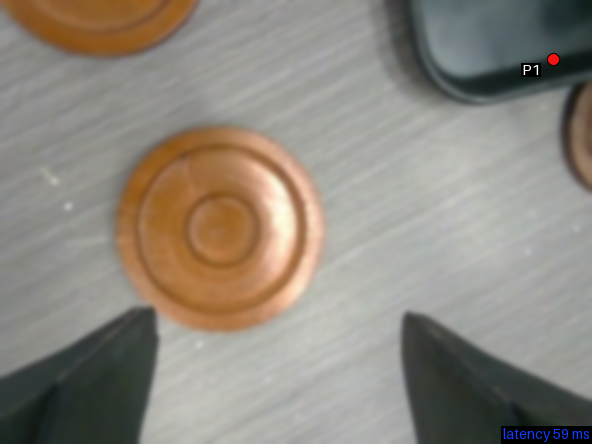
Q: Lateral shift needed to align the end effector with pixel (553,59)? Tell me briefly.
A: Roughly 16 cm right.
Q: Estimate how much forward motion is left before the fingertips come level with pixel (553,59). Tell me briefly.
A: Looks like 20 cm.
